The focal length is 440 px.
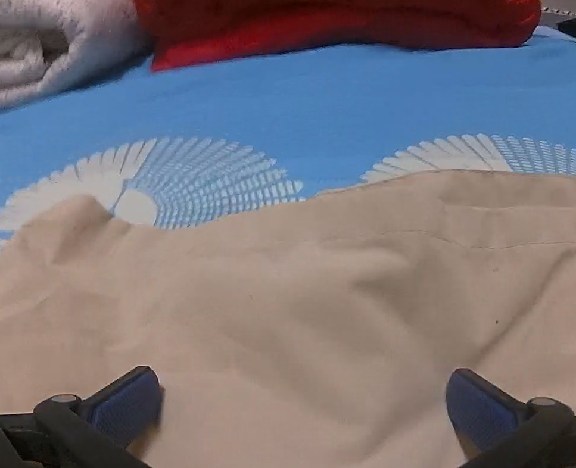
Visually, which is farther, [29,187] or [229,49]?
[229,49]

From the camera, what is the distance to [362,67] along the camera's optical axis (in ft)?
1.543

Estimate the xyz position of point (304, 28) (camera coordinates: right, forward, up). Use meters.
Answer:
(0.019, 0.520, 0.260)

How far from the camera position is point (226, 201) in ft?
0.905

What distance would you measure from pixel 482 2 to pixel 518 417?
0.549 metres

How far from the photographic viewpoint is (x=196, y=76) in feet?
1.651

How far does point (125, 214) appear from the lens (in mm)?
276

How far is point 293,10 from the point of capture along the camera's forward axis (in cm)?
51.4

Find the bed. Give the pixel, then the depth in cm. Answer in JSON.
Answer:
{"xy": [348, 106], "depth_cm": 38.1}

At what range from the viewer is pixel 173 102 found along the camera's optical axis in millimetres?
437

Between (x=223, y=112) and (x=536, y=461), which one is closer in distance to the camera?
(x=536, y=461)

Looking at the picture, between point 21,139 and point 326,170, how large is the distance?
364 mm

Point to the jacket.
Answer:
[348, 320]

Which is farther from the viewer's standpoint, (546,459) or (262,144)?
(262,144)

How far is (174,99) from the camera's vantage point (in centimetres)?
44.5

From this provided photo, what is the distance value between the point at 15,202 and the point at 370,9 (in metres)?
0.453

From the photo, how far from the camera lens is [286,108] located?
38.7 cm

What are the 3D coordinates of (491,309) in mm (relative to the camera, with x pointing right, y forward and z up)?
(68, 138, -25)

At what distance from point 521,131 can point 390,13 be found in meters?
0.272
